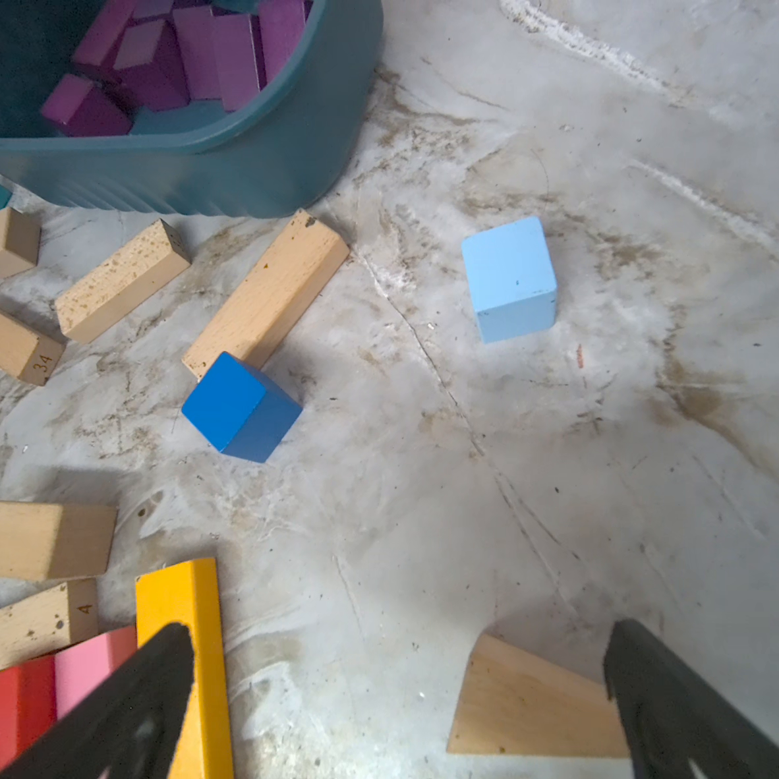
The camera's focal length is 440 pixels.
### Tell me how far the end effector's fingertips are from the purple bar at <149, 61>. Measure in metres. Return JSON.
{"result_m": 0.305}

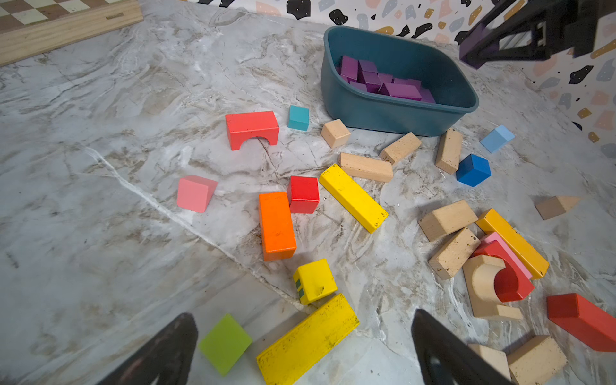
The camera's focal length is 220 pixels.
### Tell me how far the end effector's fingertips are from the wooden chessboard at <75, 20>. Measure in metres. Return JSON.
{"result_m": 0.441}

